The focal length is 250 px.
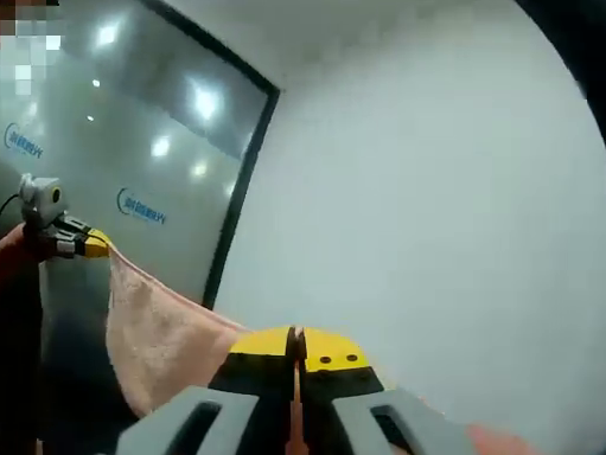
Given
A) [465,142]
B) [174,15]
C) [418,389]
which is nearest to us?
[418,389]

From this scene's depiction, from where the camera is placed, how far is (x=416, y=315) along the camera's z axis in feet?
1.82

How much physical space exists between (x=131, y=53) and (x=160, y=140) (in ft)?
1.74

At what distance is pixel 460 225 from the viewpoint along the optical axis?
548 mm

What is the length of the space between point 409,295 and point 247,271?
72.5 centimetres

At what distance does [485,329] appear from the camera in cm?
42.0

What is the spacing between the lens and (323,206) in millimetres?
908

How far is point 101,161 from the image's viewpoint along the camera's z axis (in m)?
0.77

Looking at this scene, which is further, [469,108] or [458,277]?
[469,108]

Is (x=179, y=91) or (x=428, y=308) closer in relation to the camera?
(x=428, y=308)

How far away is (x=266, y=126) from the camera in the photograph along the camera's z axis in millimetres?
1403

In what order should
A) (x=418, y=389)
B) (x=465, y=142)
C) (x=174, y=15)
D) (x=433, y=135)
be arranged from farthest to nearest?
(x=174, y=15)
(x=433, y=135)
(x=465, y=142)
(x=418, y=389)

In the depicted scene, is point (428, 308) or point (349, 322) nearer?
point (428, 308)

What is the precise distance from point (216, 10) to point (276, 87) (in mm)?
676

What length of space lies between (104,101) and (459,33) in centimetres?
159.9

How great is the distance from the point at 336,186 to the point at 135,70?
3.662ft

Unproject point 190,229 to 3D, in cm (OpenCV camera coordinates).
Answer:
(-52.0, 1.3, 107.5)

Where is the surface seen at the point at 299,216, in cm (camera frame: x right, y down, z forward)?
(-1.4, -4.4, 98.0)

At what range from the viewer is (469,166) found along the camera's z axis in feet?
1.87

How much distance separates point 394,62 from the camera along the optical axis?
2.929 feet

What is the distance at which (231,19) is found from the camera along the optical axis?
1005mm

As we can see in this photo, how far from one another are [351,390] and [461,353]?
22.56 inches

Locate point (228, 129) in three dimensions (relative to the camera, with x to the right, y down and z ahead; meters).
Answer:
(-0.400, -0.519, 1.222)
